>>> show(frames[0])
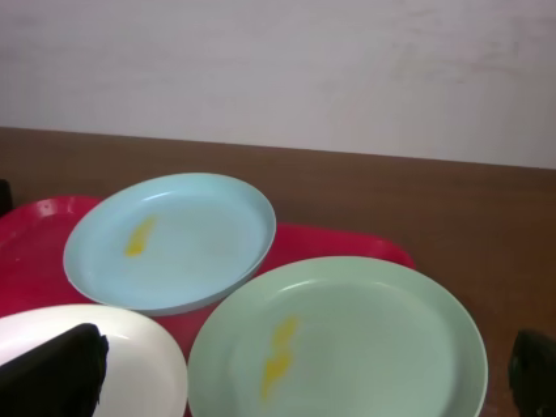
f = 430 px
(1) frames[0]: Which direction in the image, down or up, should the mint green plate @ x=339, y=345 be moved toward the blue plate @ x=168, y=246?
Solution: up
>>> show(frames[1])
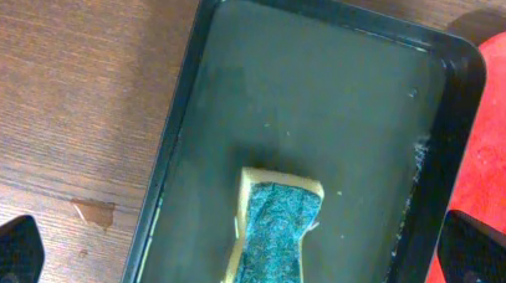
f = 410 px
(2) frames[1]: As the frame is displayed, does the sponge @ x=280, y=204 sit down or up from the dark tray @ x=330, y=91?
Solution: down
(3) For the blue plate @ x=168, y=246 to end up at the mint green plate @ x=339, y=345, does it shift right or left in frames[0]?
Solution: right
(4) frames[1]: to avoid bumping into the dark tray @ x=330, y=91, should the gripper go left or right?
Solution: left
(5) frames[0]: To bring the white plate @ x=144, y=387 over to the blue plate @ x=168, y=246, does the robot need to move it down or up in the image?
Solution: up
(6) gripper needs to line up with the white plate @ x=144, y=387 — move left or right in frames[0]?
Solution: left
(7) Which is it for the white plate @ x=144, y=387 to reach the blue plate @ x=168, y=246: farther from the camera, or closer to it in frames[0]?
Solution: farther
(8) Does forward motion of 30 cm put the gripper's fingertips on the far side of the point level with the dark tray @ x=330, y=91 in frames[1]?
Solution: Yes.
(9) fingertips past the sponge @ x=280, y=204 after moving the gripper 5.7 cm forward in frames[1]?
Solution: No.
